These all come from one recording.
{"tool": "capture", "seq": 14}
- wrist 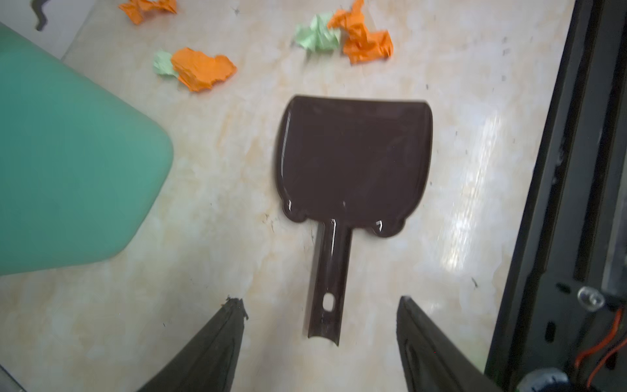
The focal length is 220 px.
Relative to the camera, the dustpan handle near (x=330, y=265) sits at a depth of 225mm.
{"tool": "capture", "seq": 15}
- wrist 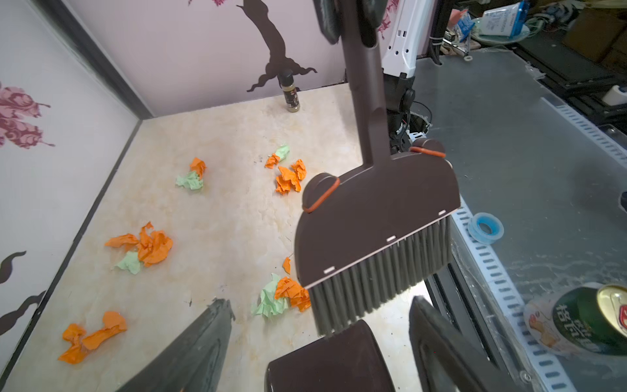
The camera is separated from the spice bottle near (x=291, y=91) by 616mm.
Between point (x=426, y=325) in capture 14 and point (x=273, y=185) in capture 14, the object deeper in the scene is point (x=273, y=185) in capture 14.
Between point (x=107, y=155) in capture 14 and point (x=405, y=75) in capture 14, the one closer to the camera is point (x=107, y=155) in capture 14.
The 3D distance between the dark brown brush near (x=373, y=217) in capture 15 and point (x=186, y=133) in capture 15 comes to 690mm.
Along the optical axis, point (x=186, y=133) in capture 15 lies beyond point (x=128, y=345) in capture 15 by 300mm.
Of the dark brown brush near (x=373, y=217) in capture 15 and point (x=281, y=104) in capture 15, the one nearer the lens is the dark brown brush near (x=373, y=217) in capture 15.
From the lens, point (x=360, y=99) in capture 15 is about 141mm away.
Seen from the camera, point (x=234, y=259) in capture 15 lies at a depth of 427mm.
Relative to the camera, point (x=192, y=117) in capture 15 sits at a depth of 708mm.
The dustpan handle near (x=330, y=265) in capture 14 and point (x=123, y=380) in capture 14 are 267mm apart.
